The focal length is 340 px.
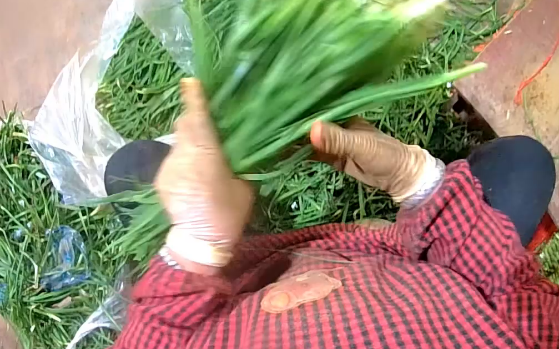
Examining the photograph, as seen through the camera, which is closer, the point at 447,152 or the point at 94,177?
the point at 94,177

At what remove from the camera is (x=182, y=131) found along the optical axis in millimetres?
307

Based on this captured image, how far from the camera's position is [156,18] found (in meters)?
0.553

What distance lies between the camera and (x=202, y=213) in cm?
30.2

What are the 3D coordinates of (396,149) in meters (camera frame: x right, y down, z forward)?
(0.108, -0.023, 0.301)

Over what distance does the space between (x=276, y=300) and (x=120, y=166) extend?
0.969 ft

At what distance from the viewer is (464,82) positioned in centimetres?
50.1

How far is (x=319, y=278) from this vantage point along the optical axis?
1.036 feet

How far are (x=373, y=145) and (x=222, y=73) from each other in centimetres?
15.1

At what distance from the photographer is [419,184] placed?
1.008 ft

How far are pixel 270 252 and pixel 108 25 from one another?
1.559ft

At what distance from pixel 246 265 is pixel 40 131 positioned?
0.397 m

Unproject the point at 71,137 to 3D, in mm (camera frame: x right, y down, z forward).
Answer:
(-328, -63, 469)

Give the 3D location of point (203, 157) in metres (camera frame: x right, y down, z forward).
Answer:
(-0.067, -0.015, 0.294)

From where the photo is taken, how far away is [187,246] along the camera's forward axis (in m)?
0.313

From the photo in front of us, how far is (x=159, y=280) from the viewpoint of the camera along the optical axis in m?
0.293

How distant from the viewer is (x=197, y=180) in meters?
0.294

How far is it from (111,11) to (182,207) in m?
0.441

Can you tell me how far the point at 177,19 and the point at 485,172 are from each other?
58.4 centimetres
